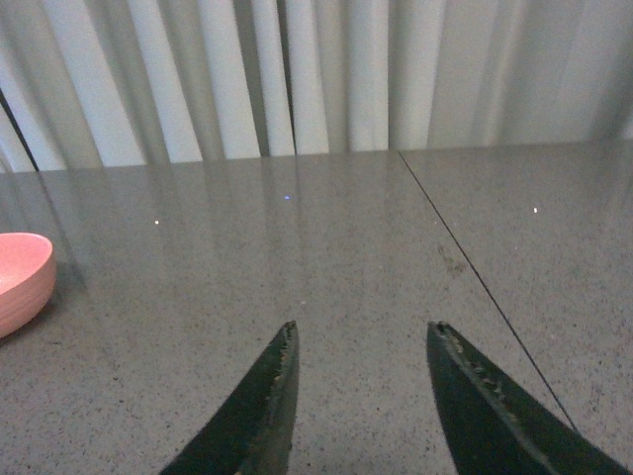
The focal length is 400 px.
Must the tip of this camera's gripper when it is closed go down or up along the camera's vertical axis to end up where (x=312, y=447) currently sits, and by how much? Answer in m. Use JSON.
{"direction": "down", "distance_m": 0.102}

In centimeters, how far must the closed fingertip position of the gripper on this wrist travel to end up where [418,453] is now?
17.5

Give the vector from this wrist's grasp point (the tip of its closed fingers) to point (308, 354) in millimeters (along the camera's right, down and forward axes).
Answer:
(-15, 64, 202)

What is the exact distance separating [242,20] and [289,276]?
460 mm

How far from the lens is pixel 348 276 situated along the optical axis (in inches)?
15.24

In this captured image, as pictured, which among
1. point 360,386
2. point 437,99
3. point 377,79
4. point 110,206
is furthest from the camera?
point 437,99

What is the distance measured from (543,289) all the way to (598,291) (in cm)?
4.7

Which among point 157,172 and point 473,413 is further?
point 157,172

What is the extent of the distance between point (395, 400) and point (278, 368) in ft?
0.685

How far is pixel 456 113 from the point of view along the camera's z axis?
0.732m

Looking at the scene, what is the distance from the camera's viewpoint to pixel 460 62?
0.685 m

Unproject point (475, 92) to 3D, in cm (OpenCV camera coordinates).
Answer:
(28.8, -27.3, 71.4)

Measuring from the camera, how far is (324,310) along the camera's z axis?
34.6 cm

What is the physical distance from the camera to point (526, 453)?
61mm

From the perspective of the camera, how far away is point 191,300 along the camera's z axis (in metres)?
0.367

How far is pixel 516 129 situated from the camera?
2.446 feet

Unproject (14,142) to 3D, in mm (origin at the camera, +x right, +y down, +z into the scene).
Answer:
(-545, -180, 702)

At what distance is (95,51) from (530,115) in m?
0.761

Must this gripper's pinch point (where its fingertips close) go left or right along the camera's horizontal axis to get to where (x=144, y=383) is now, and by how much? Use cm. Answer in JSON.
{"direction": "left", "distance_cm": 13.4}

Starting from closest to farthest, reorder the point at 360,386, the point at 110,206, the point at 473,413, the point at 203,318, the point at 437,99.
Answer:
the point at 473,413
the point at 360,386
the point at 203,318
the point at 110,206
the point at 437,99

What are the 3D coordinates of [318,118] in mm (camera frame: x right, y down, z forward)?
(3, -219, 697)

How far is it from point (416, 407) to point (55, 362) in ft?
0.906

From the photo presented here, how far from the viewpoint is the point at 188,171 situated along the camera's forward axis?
2.213ft

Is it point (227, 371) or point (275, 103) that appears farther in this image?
point (275, 103)

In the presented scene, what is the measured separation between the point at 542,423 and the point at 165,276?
15.33 inches

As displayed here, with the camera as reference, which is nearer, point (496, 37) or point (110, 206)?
point (110, 206)

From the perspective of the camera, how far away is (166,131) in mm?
700
